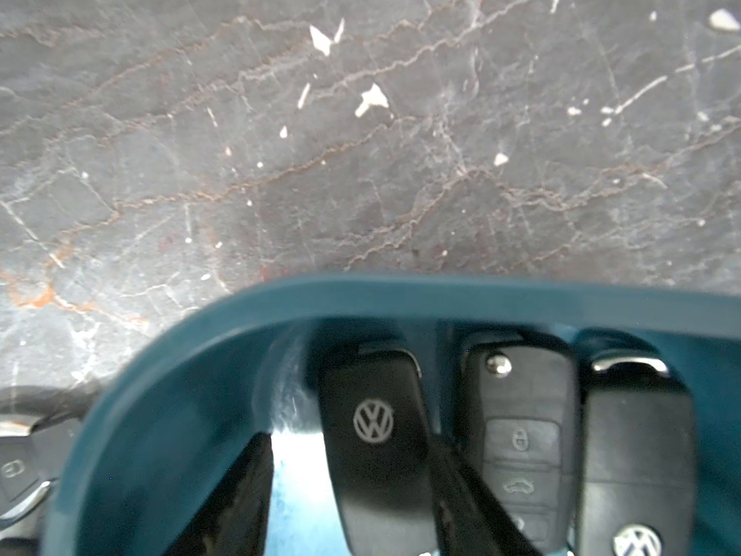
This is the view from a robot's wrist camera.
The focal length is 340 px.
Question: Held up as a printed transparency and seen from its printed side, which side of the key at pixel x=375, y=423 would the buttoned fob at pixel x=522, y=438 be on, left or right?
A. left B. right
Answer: B

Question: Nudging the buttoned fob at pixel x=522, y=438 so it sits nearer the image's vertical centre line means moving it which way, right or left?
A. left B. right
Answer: A

